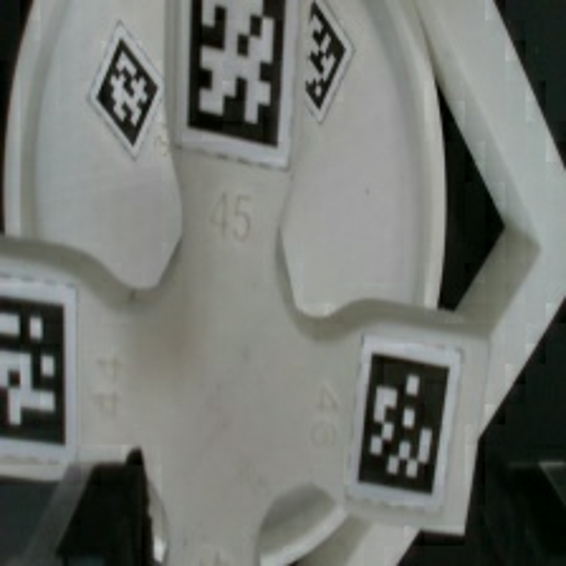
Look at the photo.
How far back from the lens is the point at 357,466, in inches? Reply in plain English.
The camera is 3.9 inches from the point at 357,466.
Give the depth of the point at 112,162 relative to the camera. Answer in inches. Reply in plain English.
7.4 inches.
Give me the depth of the point at 319,342. Answer in inches. Reply in plain English.
The camera is 3.7 inches from the point at 319,342.
Of the point at 488,238 and the point at 145,387, which sits deeper in the scene? Reply in plain English.
The point at 488,238 is deeper.
